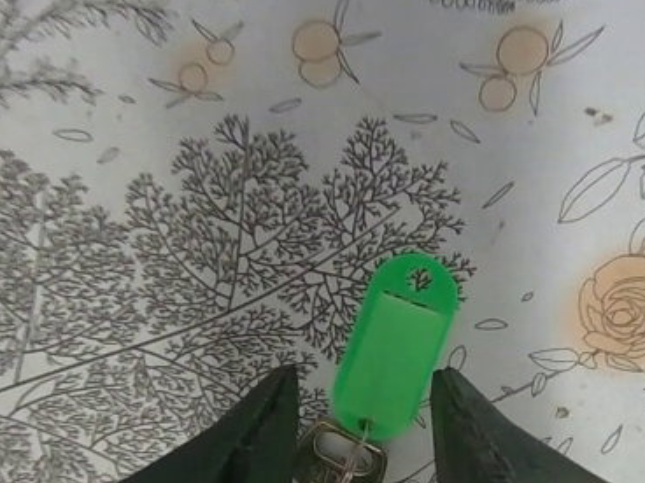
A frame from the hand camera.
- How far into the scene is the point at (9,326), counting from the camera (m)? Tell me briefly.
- The point at (9,326) is at a depth of 0.181 metres.
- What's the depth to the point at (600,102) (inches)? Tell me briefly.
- The camera is separated from the point at (600,102) by 6.2 inches.
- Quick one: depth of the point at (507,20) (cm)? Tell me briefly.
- The distance between the lens and the point at (507,20) is 15.8 centimetres.
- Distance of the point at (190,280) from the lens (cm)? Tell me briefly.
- The estimated depth of the point at (190,280) from the camera is 17.4 centimetres.
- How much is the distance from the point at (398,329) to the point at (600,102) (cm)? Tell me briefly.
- A string stretched from the point at (398,329) to the point at (600,102) would measure 7.1 centimetres.
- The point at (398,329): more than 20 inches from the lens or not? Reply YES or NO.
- NO
